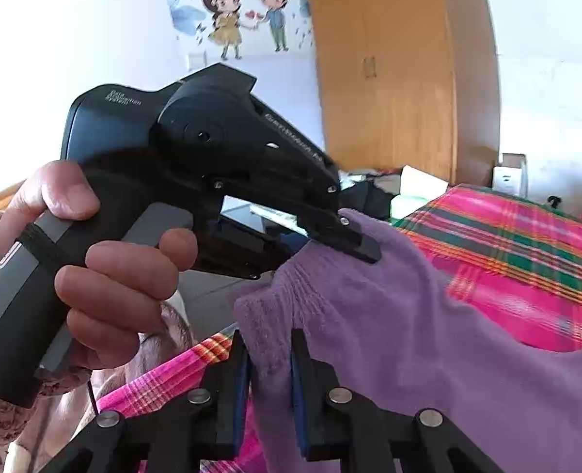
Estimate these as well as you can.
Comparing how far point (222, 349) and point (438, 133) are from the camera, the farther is point (438, 133).
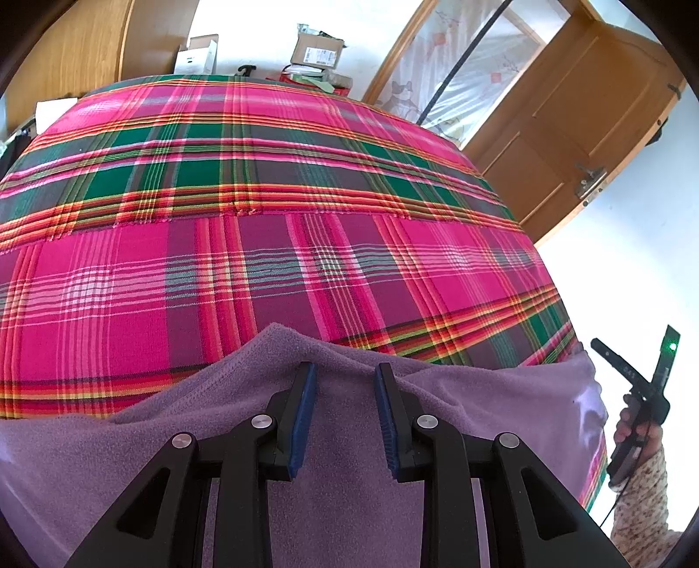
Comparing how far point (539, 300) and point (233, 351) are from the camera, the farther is point (539, 300).
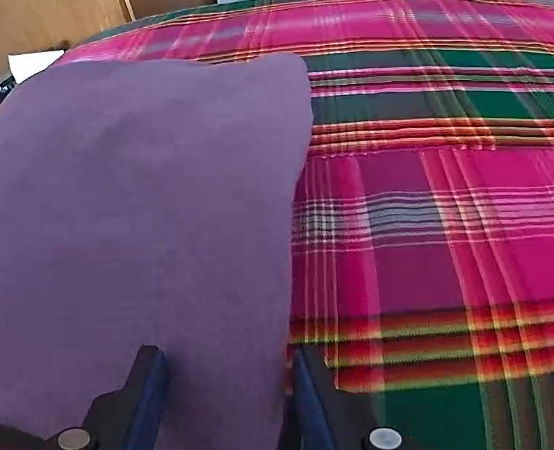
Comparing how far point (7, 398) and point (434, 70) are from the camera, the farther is point (434, 70).
